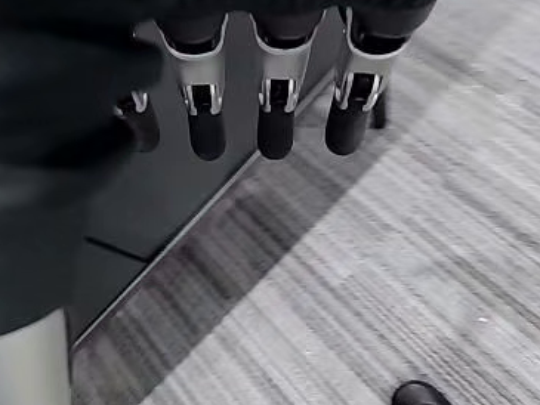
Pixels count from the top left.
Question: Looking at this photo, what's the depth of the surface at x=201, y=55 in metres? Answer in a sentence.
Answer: It's about 0.144 meters away.

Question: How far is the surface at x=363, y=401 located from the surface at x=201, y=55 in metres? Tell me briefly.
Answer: Close to 0.519 meters.

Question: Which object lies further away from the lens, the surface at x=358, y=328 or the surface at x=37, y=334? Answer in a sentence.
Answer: I think the surface at x=358, y=328.

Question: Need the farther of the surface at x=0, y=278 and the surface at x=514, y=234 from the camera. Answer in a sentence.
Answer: The farther one is the surface at x=514, y=234.

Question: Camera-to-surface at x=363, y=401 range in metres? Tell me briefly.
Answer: About 0.555 meters from the camera.

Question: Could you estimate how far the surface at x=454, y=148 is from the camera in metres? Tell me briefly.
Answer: Around 0.642 meters.

